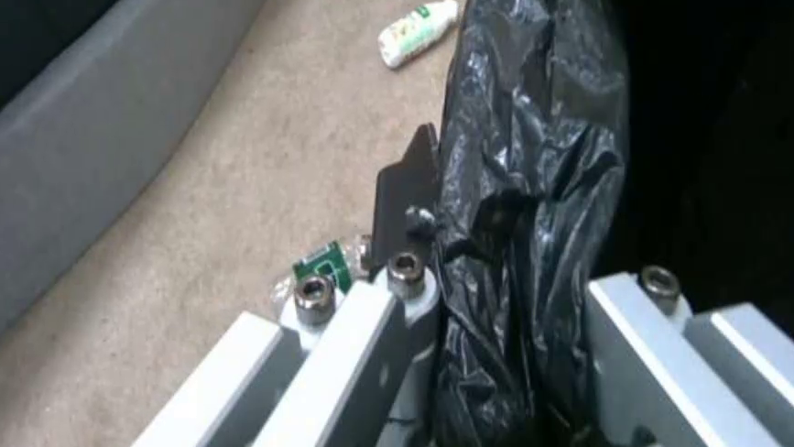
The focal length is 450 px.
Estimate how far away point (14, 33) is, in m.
0.515
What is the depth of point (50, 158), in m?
0.550
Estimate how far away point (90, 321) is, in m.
0.541
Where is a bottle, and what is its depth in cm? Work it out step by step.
Location: (422, 27)
Edges: (381, 54), (457, 6)
Size in the image = sqrt((457 - 381)**2 + (54 - 6)**2) = 90 px
Real size ~ 14.1 cm
Distance from the camera = focal length * real size / size in the image = 450 * 14.1 / 90 = 70.5 cm
